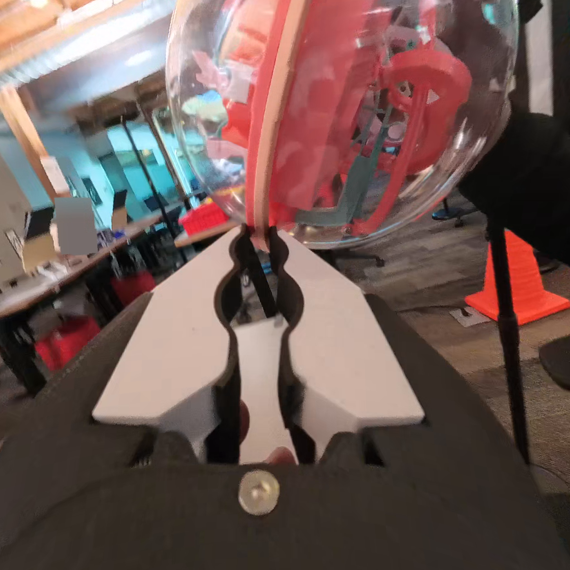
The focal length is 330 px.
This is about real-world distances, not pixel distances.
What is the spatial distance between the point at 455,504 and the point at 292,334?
0.140 feet

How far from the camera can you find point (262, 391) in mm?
589

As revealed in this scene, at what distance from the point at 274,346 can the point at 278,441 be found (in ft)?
0.777

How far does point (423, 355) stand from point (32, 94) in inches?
219.70

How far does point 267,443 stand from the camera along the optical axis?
0.488 metres

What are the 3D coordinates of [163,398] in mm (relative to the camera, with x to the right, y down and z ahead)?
(-25, 23, 66)

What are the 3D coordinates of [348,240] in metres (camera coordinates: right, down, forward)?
(0.028, -0.021, 0.154)

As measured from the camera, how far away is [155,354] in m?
0.075

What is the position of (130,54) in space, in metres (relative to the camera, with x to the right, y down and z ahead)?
(-1.820, -2.701, 3.541)

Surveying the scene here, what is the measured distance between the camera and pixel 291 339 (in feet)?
0.266

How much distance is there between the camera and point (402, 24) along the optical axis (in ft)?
0.340

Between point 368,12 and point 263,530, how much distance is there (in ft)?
0.427

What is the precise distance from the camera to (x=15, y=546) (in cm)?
4.4

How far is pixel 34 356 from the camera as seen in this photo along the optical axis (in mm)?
2827

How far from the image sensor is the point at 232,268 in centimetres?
10.4

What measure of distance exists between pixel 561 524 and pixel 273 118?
470mm

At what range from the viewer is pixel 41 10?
314.5 cm

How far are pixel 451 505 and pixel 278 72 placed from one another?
0.354 ft
